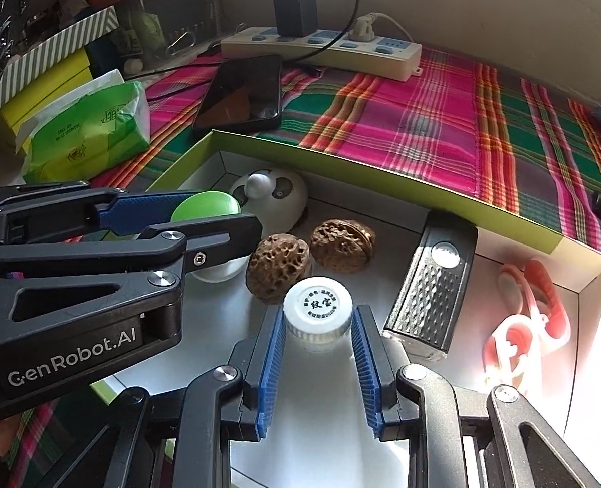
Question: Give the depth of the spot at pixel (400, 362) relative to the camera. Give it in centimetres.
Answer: Approximately 8.3 centimetres.

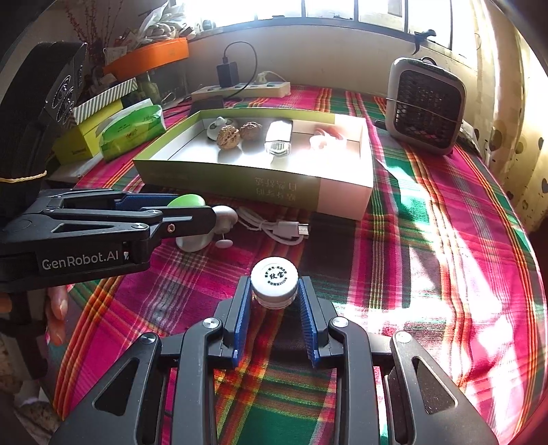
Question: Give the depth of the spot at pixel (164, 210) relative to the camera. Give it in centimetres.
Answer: Approximately 10.8 centimetres.

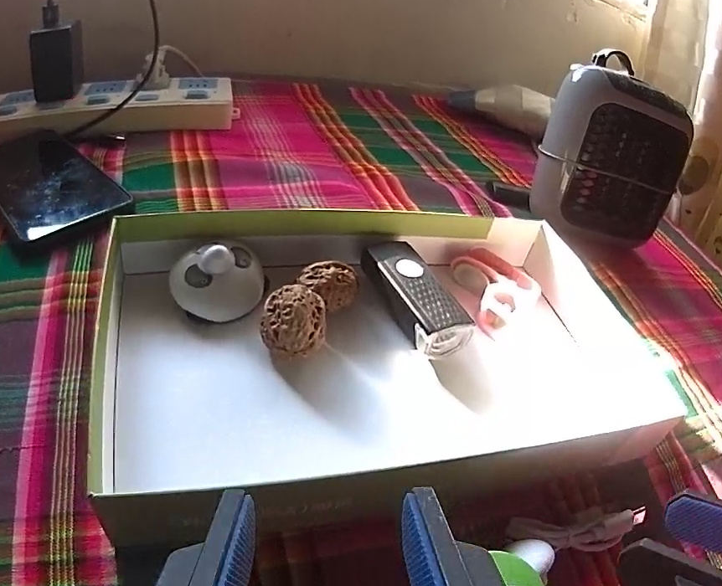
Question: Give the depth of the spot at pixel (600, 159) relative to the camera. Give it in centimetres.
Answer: Approximately 32.5 centimetres.

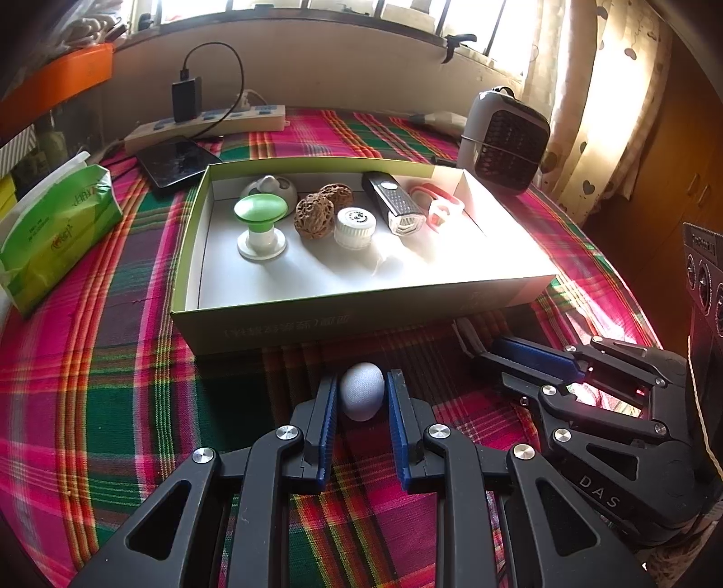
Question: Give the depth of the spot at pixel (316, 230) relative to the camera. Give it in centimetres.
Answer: Approximately 17.2 centimetres.

